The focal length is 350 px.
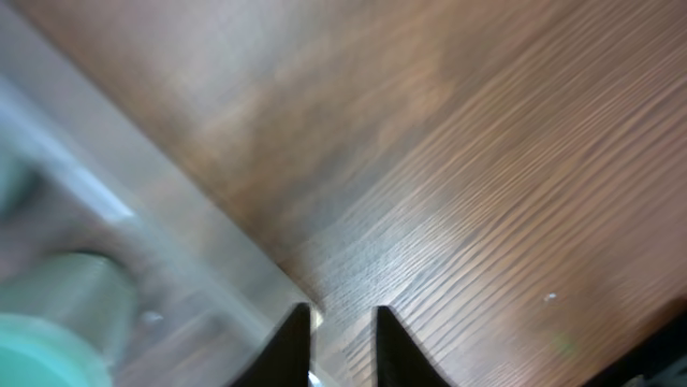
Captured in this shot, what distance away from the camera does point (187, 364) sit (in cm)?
23.3

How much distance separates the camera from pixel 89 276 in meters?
0.184

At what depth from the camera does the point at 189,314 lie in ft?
0.730

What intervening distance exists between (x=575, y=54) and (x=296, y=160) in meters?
0.190

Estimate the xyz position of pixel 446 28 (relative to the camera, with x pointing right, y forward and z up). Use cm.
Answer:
(5.8, 20.1, 9.6)

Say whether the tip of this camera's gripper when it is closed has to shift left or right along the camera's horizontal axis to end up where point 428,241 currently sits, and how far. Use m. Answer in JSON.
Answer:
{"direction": "right", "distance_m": 0.059}

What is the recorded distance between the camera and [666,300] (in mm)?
303

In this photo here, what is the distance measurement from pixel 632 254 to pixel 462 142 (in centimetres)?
18.8

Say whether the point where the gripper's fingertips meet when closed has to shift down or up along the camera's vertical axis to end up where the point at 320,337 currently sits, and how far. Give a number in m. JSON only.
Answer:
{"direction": "down", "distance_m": 0.067}

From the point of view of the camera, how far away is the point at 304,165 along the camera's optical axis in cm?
20.9

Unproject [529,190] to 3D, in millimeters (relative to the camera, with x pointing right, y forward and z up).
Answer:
(130, 244, 3)

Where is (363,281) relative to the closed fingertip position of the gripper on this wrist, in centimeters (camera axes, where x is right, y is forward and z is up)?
(1.4, 14.5, -2.6)

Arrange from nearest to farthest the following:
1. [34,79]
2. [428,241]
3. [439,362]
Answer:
[34,79] → [428,241] → [439,362]

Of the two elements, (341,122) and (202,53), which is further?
(341,122)

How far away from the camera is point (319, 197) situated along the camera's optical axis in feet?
0.710

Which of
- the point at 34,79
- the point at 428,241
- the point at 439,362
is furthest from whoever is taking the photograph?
the point at 439,362

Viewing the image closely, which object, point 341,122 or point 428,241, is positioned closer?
point 341,122

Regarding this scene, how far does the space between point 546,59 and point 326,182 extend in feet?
0.521

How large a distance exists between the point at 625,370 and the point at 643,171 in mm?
192

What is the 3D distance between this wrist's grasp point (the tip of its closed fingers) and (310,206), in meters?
0.127

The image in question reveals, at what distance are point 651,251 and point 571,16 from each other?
0.204 m

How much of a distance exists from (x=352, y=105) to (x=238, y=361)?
18.8 centimetres

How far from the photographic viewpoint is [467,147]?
0.741ft

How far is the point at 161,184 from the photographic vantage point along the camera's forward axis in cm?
19.6

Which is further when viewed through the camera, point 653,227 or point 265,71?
point 653,227

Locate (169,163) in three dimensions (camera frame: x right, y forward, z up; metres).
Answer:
(-0.098, 0.194, 0.017)

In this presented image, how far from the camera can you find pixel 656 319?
1.010 ft
